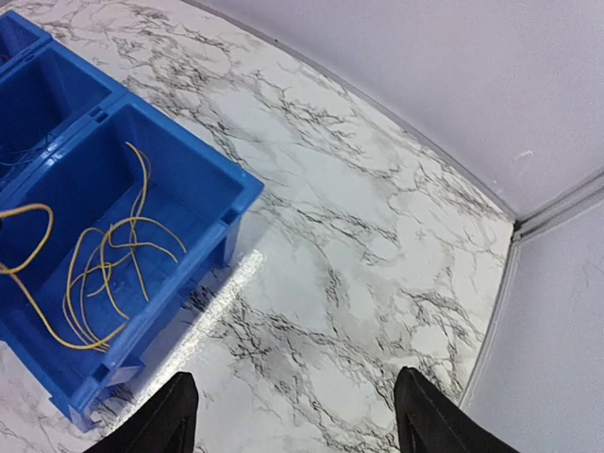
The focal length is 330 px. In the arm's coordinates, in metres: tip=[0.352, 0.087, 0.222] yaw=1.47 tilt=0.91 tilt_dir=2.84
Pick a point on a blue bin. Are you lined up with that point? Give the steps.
Blue bin: at (63, 110)
Spot straight below the gripper: (240, 372)
Error right in the picture ≈ -0.251 m
Error up in the picture ≈ 0.275 m
Picture right, in the arm's axes = (cos(yaw), sin(yaw)) = (cos(1.47), sin(1.47)) = (0.101, 0.995)
Picture up, in the arm's axes = (-sin(yaw), cos(yaw)) = (-0.995, 0.101)
Move = error right · picture right + error up · picture up = -0.251 · (0.101, 0.995) + 0.275 · (-0.995, 0.101) = (-0.299, -0.222) m
New position = tip + move = (0.352, 0.087) + (-0.299, -0.222) = (0.053, -0.135) m
Distance to move = √((-0.299)² + (-0.222)²) = 0.372 m
Lined up (within 0.02 m)? 0.372 ≥ 0.02, so no
